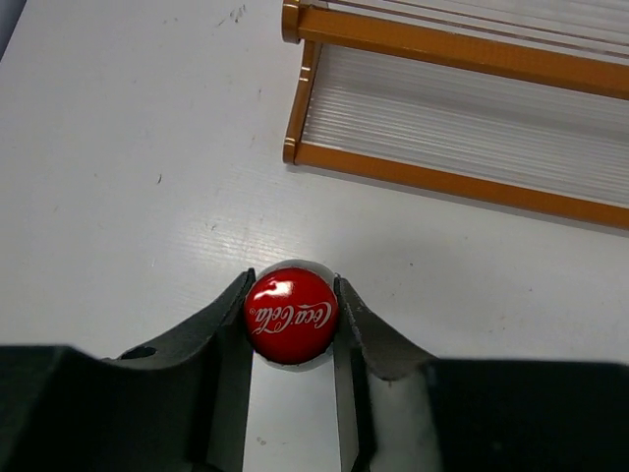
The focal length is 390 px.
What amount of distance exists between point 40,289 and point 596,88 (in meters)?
0.511

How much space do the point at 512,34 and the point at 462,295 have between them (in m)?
0.233

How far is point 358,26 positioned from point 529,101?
0.876 ft

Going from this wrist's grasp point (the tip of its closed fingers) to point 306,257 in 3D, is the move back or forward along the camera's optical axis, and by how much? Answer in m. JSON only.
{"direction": "forward", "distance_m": 0.244}

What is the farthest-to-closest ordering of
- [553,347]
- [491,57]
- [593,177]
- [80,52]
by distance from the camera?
[80,52] > [593,177] > [553,347] > [491,57]

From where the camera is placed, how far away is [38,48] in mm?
438

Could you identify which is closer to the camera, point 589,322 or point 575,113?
point 589,322

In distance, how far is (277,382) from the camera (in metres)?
0.370

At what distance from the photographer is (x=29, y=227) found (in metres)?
0.399

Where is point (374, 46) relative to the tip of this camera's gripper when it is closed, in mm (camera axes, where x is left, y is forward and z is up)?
(-48, 113, 149)

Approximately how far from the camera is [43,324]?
38.0cm

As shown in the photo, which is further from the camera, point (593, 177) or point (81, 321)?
point (593, 177)

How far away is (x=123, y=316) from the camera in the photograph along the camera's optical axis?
382 mm

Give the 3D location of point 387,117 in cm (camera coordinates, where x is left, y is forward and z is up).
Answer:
(-8.2, 42.1, 13.3)

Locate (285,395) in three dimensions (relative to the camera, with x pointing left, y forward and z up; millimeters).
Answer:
(26, 368, -151)

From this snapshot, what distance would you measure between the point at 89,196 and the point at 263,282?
37.5cm

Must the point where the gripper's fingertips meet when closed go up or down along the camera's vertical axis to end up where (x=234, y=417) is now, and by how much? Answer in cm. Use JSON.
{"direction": "down", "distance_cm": 2.8}

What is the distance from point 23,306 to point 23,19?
33.3cm

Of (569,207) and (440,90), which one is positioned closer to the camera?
(569,207)

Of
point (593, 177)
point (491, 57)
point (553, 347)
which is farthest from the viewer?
point (593, 177)

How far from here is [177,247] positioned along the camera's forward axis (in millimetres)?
395

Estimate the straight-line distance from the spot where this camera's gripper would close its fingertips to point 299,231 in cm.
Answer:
25.0

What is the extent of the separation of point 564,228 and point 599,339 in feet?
0.377

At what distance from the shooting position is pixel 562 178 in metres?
0.409

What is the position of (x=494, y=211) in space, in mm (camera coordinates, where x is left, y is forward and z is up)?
(-191, 403, 28)

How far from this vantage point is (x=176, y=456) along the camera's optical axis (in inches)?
2.56

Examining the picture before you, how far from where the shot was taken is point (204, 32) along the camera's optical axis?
0.442 metres
